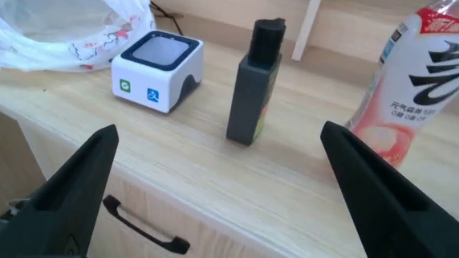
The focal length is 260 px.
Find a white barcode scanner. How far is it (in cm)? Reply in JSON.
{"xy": [158, 70], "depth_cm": 33.8}
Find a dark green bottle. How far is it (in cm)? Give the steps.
Position in the image: (255, 85)
Edges: (240, 143), (270, 19)
Apparent span = √((270 − 240)² + (143 − 19)²) = 128 px
Real span ≈ 14.3 cm
Depth = focal length × real span ÷ apparent span = 260 × 14.3 ÷ 128 = 29.0 cm
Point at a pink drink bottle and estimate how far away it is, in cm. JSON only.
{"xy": [406, 75], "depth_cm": 20.8}
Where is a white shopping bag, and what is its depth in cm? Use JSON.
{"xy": [51, 30], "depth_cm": 55.3}
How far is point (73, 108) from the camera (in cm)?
36.6
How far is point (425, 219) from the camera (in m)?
0.071
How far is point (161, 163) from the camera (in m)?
0.304
